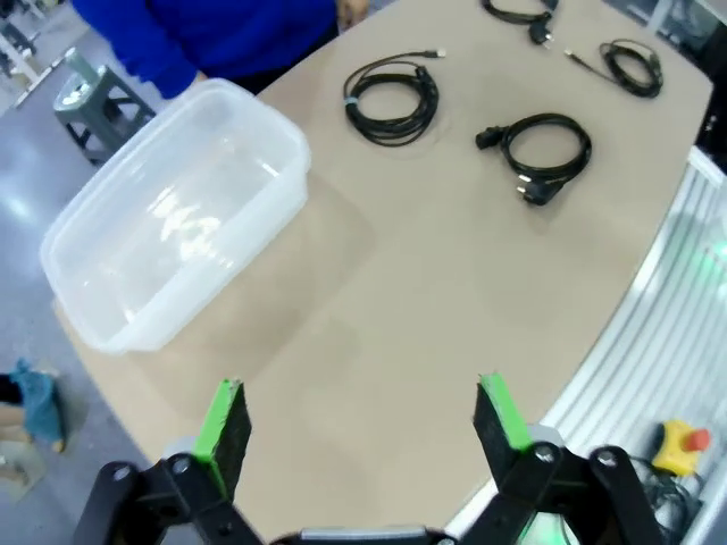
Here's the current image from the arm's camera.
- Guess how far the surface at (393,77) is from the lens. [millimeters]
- 577 mm
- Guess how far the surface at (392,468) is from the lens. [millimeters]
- 422 mm
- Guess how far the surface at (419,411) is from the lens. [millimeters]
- 440 mm
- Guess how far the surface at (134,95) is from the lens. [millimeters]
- 1574 mm
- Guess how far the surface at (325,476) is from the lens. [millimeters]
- 423 mm
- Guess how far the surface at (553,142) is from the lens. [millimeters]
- 538 mm
